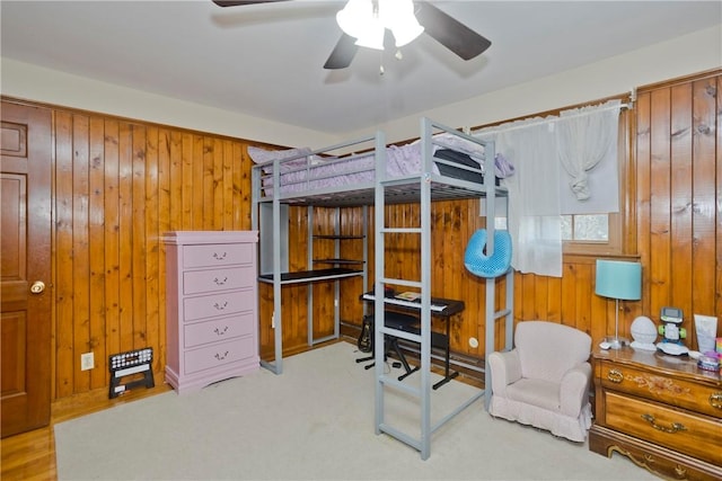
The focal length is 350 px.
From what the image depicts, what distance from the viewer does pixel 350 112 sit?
3.59 m

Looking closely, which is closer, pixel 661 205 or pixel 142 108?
pixel 661 205

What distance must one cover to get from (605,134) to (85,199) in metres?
3.88

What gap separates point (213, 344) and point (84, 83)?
2.31 m

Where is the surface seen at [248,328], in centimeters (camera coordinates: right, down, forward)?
(-105, 83, 331)

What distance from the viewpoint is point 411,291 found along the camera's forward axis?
385cm

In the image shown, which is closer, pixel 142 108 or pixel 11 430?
pixel 11 430

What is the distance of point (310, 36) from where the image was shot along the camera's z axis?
215 centimetres

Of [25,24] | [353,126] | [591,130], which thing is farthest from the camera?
[353,126]

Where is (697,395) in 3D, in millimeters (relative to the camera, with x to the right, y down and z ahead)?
(1765, 816, 1852)

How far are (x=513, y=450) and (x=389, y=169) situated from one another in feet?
6.32

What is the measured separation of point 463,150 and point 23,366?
3413 mm

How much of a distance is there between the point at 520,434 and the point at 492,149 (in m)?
2.01

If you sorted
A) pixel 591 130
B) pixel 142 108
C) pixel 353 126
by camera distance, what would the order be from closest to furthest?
pixel 591 130, pixel 142 108, pixel 353 126

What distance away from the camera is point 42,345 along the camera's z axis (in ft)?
8.23

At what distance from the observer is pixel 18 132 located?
243 centimetres

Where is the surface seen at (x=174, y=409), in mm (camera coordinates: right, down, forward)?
(-1417, 1285, 2682)

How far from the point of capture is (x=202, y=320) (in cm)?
304

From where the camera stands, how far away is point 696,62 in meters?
2.15

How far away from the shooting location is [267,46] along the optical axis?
7.48 feet

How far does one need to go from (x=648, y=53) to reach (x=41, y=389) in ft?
15.5

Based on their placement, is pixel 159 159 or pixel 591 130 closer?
pixel 591 130

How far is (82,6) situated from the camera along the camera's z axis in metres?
1.86
